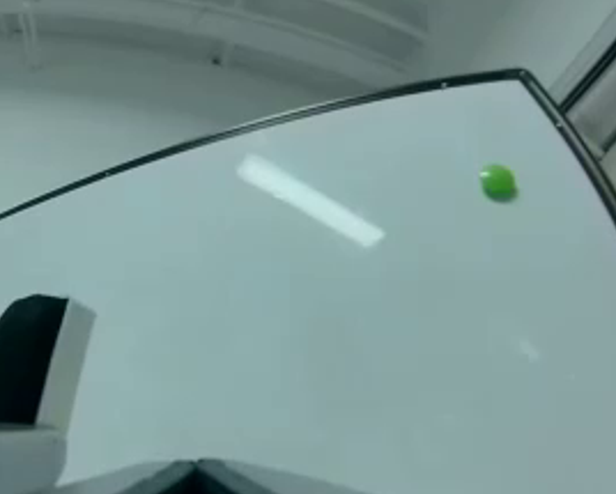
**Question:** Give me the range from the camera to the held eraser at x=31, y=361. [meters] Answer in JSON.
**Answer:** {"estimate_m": 0.11}

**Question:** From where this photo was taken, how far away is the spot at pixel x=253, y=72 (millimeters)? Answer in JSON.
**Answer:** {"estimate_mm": 2163}

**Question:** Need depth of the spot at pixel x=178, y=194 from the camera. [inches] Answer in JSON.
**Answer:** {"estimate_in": 14}

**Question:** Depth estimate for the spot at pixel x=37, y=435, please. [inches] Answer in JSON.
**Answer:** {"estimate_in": 3}

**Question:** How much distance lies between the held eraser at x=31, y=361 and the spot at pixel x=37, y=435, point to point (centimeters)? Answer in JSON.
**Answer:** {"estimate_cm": 4}

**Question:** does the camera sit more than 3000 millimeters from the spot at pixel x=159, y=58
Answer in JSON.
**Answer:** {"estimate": false}

